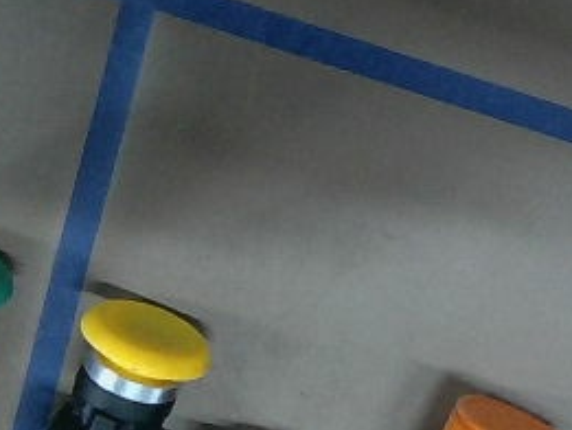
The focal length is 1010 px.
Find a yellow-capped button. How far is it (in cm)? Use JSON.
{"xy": [147, 345], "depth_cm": 28.6}
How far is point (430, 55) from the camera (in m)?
0.31
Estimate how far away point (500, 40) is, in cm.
30.7
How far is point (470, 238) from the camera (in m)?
0.32
